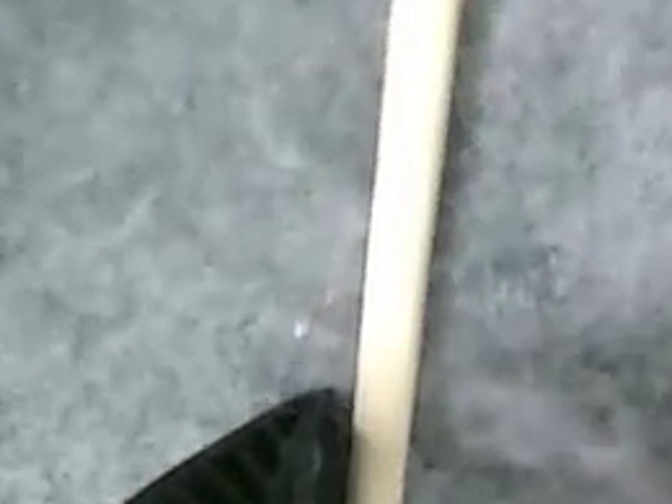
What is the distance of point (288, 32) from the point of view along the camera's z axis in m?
0.11

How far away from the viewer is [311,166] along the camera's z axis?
0.12 m

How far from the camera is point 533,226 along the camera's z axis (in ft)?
0.38

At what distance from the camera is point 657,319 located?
119 mm

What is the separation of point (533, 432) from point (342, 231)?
32 mm

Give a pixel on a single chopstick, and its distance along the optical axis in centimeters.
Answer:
[420, 115], 11.0 centimeters

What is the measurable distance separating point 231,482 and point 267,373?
1.6 centimetres

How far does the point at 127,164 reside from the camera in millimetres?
117

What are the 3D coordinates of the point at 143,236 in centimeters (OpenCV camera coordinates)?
(-1.9, -0.2, 12.0)

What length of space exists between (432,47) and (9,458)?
2.63 inches

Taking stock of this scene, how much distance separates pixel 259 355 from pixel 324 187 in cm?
2.1

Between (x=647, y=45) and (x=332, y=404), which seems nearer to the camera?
(x=647, y=45)

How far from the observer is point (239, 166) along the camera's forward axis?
0.12 metres

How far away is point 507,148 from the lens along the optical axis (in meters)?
0.11

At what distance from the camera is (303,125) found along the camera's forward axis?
11.3cm

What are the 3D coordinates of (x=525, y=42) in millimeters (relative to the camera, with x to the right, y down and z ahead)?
(18, -20, 108)
